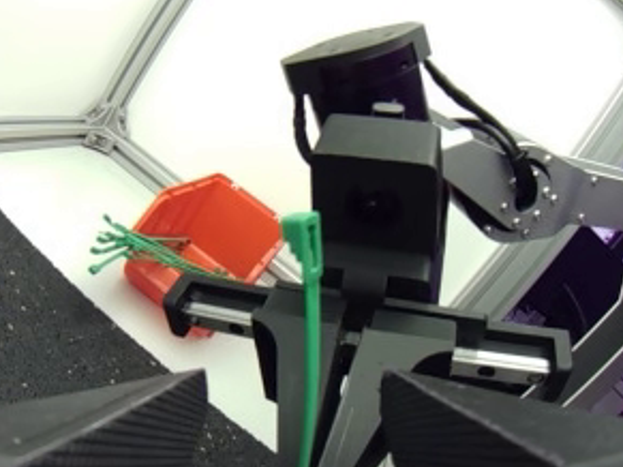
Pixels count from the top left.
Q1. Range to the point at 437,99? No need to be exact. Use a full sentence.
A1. Seen from the camera, the point at 437,99 lies at a depth of 29 inches.

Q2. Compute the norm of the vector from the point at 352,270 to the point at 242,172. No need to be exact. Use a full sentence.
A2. Between the point at 352,270 and the point at 242,172, the distance is 27 inches.

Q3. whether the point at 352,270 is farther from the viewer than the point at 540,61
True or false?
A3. False

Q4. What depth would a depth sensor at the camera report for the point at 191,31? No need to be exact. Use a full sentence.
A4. From where the picture was taken, the point at 191,31 is about 31 inches away.

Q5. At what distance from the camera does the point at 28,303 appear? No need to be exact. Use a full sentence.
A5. The z-distance from the camera to the point at 28,303 is 16 inches.

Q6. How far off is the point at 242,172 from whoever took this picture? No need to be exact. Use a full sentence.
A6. From the lens, the point at 242,172 is about 33 inches away.

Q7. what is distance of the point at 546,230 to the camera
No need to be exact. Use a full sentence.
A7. The point at 546,230 has a depth from the camera of 11 inches.

